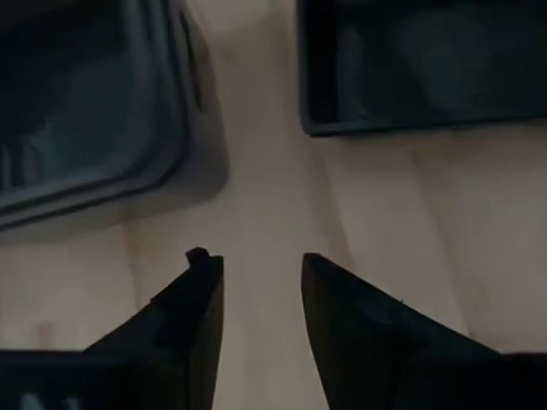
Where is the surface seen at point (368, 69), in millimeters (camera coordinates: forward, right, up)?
(256, 57, 83)

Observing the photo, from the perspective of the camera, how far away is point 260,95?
0.880 ft

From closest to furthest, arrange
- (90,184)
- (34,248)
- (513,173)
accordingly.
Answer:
(90,184) < (513,173) < (34,248)

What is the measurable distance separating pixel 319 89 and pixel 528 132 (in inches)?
4.51

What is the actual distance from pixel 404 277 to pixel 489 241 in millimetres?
48

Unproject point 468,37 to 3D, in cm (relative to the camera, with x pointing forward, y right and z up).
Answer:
(24.9, 11.2, 9.7)

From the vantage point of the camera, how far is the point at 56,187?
16.0cm

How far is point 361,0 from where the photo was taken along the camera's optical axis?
0.262m

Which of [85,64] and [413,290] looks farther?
[85,64]

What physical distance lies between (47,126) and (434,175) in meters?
0.271

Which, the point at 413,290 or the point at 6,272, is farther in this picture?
the point at 6,272

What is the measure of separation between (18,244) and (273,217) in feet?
0.639

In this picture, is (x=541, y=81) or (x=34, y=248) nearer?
(x=541, y=81)

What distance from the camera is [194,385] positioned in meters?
0.064

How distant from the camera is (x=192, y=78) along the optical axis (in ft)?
0.694

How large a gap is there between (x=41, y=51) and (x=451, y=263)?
0.967 feet

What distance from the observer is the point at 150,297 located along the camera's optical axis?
264mm

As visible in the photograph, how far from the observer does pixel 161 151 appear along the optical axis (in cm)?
16.5

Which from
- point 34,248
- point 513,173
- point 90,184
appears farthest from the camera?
point 34,248

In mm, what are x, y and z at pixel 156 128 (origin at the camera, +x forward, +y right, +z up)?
(161, -47, 31)

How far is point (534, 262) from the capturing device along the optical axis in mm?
226

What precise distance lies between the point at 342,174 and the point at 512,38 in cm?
11.9

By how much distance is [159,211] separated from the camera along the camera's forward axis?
27.1cm
